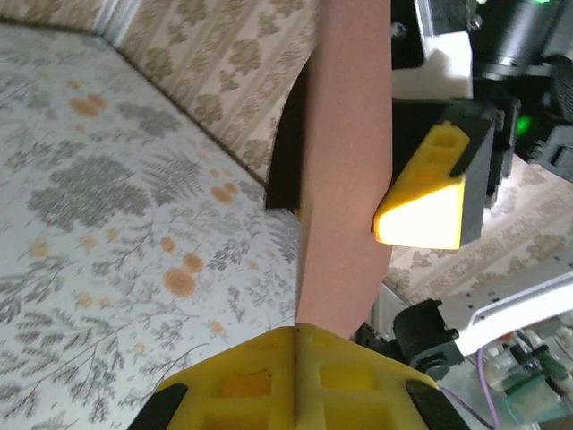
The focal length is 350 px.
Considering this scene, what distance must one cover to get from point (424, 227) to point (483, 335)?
1.175ft

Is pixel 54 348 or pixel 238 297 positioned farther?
pixel 238 297

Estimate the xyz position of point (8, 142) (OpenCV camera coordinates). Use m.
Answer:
(-0.307, -0.079, 0.377)

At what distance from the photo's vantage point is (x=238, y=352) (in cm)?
7.6

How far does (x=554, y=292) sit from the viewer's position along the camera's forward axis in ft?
1.265

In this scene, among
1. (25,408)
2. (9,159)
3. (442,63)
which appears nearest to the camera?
(442,63)

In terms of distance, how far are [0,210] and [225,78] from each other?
0.502 metres

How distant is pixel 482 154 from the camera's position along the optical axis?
0.148 meters

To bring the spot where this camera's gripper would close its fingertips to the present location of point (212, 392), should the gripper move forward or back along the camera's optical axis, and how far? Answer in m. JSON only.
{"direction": "back", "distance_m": 0.031}

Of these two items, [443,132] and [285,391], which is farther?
[443,132]

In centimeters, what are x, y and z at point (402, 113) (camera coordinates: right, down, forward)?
(6.3, -5.7, 19.3)

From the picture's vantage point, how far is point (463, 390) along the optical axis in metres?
0.689

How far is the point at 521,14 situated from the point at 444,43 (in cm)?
7.2

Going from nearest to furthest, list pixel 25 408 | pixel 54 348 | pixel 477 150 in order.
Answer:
pixel 477 150 < pixel 25 408 < pixel 54 348

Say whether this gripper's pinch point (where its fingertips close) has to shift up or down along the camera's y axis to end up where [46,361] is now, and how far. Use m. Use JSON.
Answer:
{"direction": "down", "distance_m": 0.078}

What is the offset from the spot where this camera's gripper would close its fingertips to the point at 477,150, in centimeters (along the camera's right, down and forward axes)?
(7.6, -6.1, 5.0)

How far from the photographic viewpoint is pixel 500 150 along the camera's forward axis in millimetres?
181

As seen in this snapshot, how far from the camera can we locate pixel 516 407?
756 mm

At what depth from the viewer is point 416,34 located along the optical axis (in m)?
0.169

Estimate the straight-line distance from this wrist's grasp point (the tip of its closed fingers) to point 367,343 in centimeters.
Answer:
52.4

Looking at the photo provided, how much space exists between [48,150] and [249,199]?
0.322 metres

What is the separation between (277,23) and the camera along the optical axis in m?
0.656

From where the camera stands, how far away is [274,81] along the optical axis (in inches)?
27.42

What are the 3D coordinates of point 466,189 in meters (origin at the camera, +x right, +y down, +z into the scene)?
(0.072, -0.011, 0.140)

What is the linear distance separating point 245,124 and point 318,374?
2.358 feet

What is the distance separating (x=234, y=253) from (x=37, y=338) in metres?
0.267

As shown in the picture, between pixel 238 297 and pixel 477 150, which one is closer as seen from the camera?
pixel 477 150
